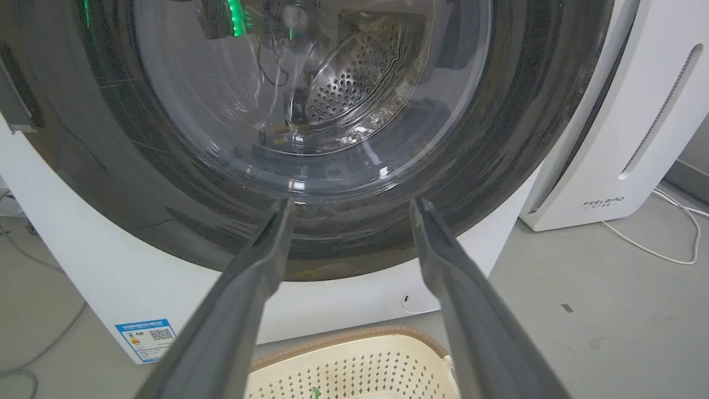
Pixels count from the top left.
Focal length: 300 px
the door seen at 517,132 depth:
296 mm
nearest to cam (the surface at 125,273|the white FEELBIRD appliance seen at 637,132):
the surface at 125,273
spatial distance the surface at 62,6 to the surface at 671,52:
879 mm
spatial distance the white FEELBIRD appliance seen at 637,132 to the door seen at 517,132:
562 mm
